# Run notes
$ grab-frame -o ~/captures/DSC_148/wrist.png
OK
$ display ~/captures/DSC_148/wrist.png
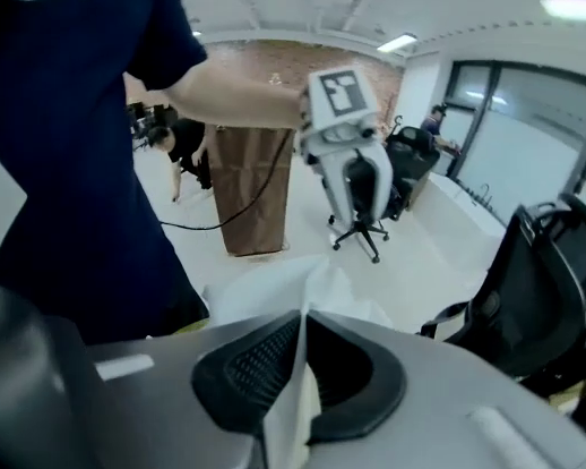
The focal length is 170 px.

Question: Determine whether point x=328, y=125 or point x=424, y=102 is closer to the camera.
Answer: point x=328, y=125

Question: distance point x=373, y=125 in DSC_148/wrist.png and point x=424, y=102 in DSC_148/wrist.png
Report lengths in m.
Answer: 3.88 metres

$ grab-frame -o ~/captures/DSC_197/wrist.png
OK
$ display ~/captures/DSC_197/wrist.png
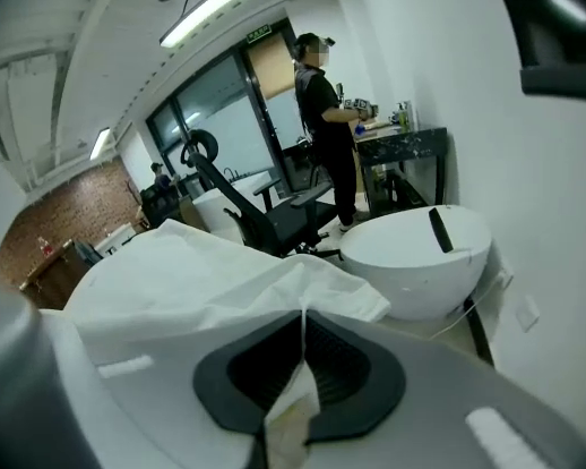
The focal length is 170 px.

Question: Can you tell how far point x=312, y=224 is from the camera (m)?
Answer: 0.88 metres

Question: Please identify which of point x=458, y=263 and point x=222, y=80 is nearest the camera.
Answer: point x=458, y=263

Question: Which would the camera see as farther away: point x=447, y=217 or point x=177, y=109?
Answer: point x=177, y=109

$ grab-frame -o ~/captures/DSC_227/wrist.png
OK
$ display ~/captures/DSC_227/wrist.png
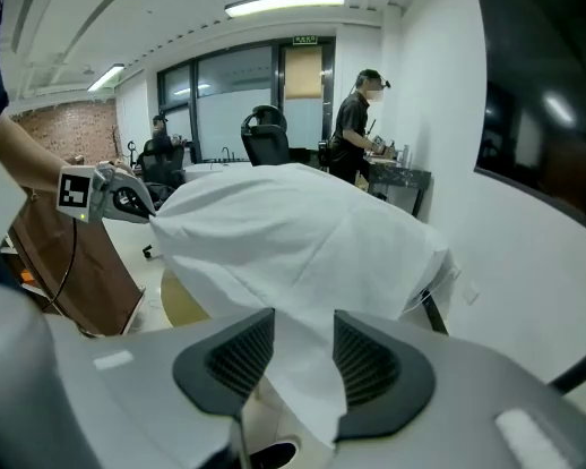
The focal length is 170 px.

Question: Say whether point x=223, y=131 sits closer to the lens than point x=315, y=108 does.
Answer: no

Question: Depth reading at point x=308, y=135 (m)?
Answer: 2.58 metres

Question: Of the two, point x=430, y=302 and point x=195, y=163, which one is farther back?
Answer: point x=195, y=163

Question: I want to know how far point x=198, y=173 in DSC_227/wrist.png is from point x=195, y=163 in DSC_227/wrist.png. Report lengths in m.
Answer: 1.06 metres

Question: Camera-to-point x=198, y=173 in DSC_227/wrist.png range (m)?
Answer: 2.41 metres

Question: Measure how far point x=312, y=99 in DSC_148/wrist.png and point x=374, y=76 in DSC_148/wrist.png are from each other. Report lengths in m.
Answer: 4.70 metres

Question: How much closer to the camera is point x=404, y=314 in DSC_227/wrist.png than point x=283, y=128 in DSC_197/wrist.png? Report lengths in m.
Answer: 1.40 metres

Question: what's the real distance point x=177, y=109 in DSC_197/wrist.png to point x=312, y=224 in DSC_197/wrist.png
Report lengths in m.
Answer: 3.72 metres

